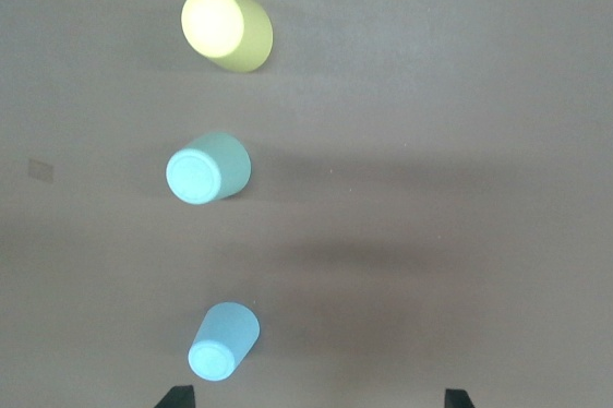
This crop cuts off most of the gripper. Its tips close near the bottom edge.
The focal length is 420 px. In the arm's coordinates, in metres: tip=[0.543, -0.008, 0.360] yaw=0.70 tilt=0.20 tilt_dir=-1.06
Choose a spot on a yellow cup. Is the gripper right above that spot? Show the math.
Yellow cup: at (226, 25)
Spot straight below the gripper: (351, 200)
Offset right in the picture ~ -0.108 m
Offset up in the picture ~ 0.178 m
Picture right, in the arm's axes = (cos(yaw), sin(yaw)) = (cos(0.70), sin(0.70)) = (0.765, 0.644)
Picture up, in the arm's axes = (-sin(yaw), cos(yaw)) = (-0.644, 0.765)
Move = offset right * picture right + offset up * picture up = -0.108 * (0.765, 0.644) + 0.178 * (-0.644, 0.765) = (-0.197, 0.067) m
Goal = tip + move = (0.543, -0.008) + (-0.197, 0.067) = (0.346, 0.059) m
Length of the move = sqrt((-0.197)**2 + 0.067**2) = 0.208 m
Lined up (within 0.02 m)? 0.208 >= 0.02, so no
